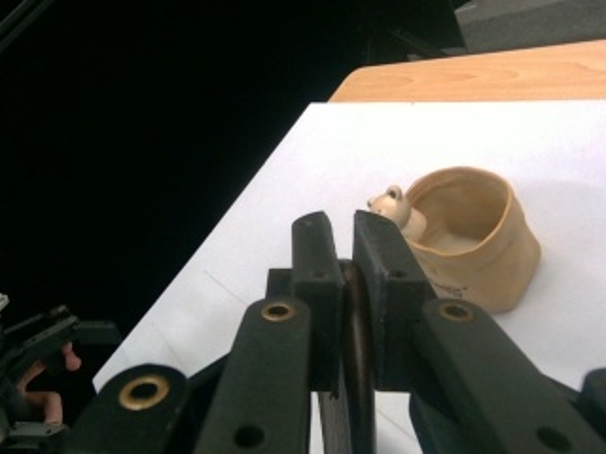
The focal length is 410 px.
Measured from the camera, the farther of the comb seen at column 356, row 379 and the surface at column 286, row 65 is the surface at column 286, row 65.
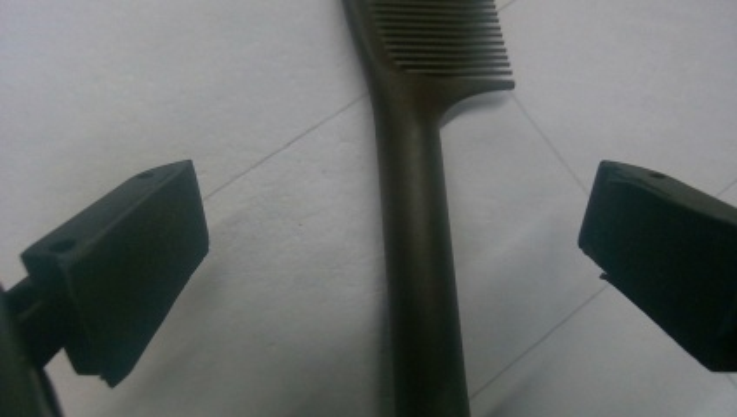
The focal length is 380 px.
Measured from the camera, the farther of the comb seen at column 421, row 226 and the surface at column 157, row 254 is the comb seen at column 421, row 226.
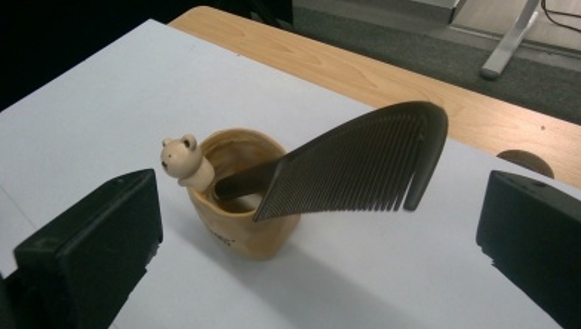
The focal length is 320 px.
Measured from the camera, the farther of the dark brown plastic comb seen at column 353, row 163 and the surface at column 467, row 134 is the surface at column 467, row 134.
